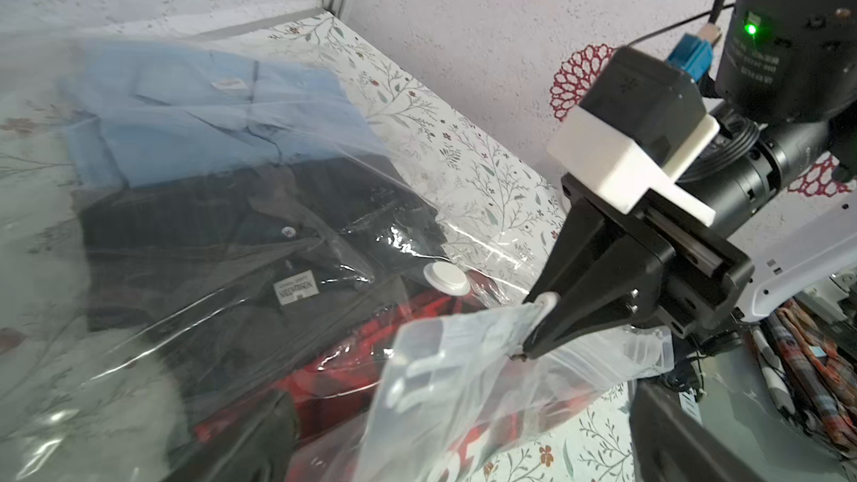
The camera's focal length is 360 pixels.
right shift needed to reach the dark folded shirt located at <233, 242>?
No.
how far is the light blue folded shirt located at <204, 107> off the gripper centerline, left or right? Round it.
29 centimeters to the left.
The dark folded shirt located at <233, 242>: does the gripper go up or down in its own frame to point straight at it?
Down.
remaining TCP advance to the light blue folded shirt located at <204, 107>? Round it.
About 33 centimeters.
